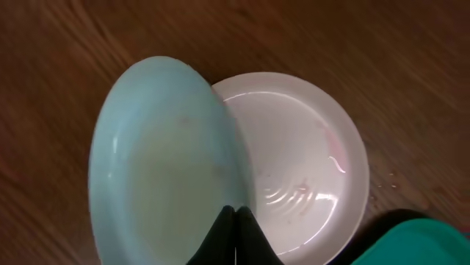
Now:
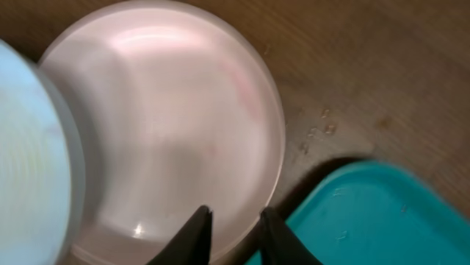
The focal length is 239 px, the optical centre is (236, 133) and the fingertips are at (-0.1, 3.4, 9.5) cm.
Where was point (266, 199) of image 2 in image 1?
[351, 232]
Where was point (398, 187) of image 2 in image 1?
[451, 242]
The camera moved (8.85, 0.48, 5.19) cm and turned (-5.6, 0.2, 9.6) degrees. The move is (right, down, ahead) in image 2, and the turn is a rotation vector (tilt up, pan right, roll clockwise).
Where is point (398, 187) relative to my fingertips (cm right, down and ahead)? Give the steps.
Match in image 1: (451, 242)
Lens distortion: small
Without the rotation = (451, 242) rotated by (5.6, -0.2, -9.6) degrees = (456, 179)
Parallax in x = 456 - 398 = 58 px
Pixels from centre = 456 - 236 = 220 px
Depth = (focal length × move right - pixels from centre × move ahead) / parallax = (239 × 8.85 - 220 × 5.19) / 58 = (2115.15 - 1141.8) / 58 = 973.35 / 58 = 16.8 cm
Right of the camera ≈ 11.5 cm
Down from the camera ≈ 3.9 cm
Offset = (right, down, depth) - fingertips = (11.5, 3.9, 16.8) - (-0.1, 3.4, 9.5) = (11.6, 0.5, 7.3) cm
Between the fingers? no
